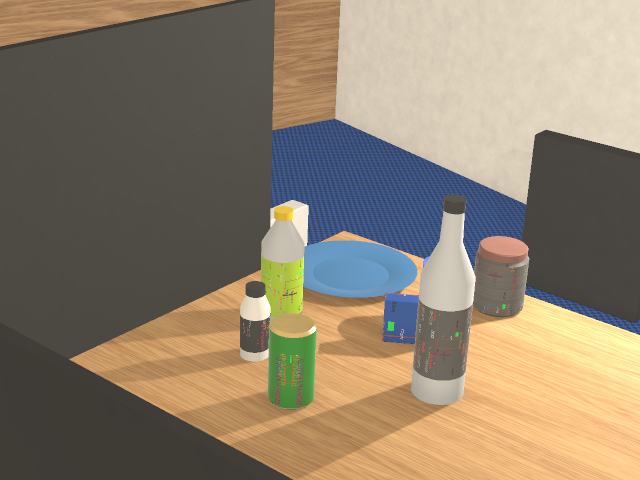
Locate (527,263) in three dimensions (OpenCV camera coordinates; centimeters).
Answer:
(33.9, 3.8, 177.1)

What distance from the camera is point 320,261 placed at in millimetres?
1955

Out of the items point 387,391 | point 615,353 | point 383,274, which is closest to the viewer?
point 387,391

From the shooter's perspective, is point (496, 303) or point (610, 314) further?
point (610, 314)

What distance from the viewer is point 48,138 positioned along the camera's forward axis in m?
1.724

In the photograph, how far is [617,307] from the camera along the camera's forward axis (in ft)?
12.446

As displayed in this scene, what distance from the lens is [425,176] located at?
5.033 m

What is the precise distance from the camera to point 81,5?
15.472 ft

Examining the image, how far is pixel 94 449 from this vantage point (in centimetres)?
121.8

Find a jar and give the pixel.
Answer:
(500, 276)

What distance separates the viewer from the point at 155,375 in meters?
1.586

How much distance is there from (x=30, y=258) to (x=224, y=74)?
19.91 inches

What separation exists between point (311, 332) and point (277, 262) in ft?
0.791

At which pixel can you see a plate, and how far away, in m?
[356,269], 1.932 m

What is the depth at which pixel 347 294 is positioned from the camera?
181.9cm

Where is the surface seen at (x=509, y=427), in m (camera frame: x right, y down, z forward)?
(0.261, 0.259, 1.496)

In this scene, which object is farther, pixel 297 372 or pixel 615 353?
pixel 615 353

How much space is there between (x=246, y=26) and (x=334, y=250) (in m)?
0.447

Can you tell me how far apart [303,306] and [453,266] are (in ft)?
1.320
